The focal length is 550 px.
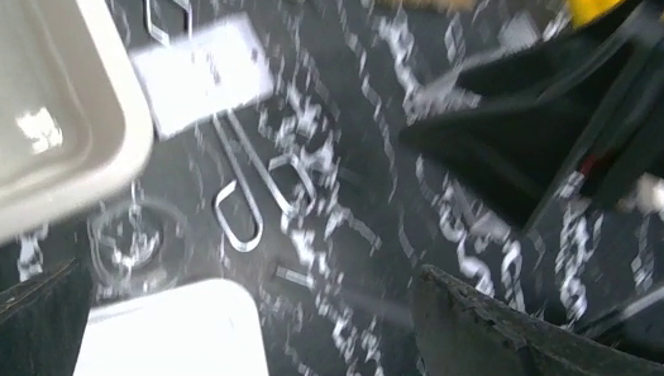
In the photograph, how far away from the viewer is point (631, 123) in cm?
22.9

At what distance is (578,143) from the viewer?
232 mm

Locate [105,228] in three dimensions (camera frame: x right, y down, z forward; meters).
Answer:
(-0.154, 0.027, 0.354)

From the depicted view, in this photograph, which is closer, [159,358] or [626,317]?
[159,358]

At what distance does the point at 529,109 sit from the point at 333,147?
8.42 inches

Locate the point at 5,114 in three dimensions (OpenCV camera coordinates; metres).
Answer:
(-0.205, -0.047, 0.320)

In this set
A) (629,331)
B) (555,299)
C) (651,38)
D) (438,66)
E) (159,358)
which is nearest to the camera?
(651,38)

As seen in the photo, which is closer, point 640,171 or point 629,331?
point 640,171

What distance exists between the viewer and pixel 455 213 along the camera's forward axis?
49.2 centimetres

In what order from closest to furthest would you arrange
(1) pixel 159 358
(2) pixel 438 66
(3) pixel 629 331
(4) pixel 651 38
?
(4) pixel 651 38 → (1) pixel 159 358 → (2) pixel 438 66 → (3) pixel 629 331

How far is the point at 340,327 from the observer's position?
442mm

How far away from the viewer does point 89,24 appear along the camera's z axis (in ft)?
0.70

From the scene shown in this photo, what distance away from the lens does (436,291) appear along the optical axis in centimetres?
13.1

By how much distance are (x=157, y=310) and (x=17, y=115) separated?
0.16m

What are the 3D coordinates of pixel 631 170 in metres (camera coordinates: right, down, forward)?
(0.122, -0.007, 0.242)

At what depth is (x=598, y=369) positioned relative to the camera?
8.1 centimetres

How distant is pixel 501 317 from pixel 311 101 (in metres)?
0.34

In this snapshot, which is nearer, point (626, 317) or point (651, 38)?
point (651, 38)

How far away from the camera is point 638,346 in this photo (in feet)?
1.85

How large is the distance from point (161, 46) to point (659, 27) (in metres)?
0.28

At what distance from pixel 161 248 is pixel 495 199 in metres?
0.23

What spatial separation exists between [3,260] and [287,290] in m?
0.20

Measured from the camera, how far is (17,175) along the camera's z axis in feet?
1.05
